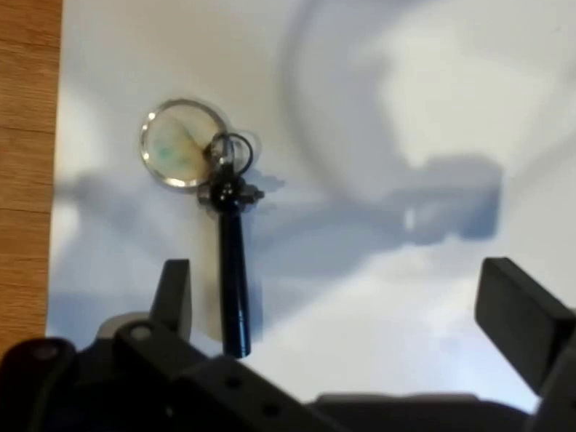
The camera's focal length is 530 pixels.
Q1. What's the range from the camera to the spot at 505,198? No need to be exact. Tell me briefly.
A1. Depth: 22 cm.

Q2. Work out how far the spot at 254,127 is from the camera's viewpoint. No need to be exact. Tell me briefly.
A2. Somewhere near 19 cm.

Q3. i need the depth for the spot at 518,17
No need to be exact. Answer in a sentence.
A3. That's 21 cm.

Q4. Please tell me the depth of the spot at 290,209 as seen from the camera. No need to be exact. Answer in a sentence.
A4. The camera is 20 cm from the spot at 290,209.

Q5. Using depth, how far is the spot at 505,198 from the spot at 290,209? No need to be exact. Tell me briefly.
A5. Somewhere around 9 cm.

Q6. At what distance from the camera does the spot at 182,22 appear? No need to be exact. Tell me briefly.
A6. Looks like 18 cm.

